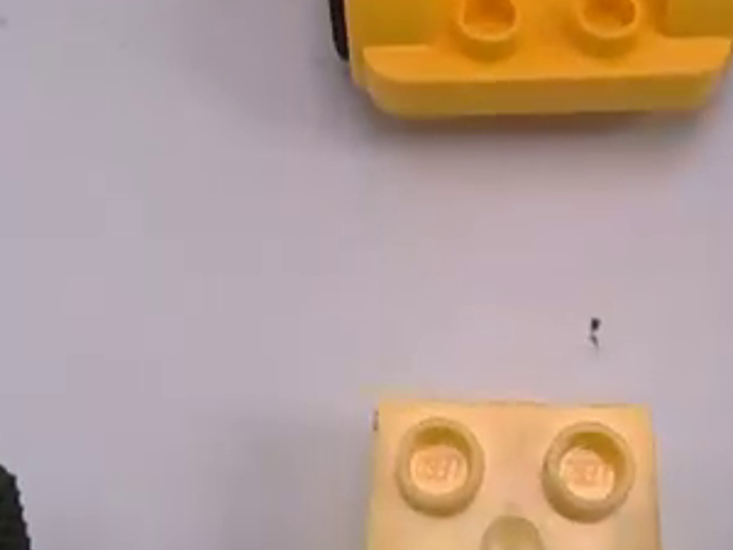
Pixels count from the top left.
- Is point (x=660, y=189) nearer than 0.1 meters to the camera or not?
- no
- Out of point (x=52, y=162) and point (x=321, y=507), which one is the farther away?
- point (x=52, y=162)
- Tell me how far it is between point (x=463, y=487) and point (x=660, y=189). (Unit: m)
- 0.059 meters
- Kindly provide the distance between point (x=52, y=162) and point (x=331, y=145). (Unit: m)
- 0.043 meters
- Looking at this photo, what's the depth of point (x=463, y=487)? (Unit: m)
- 0.107 meters
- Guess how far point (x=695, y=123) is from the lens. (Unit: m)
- 0.144 meters
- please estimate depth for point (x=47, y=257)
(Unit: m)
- 0.144 meters
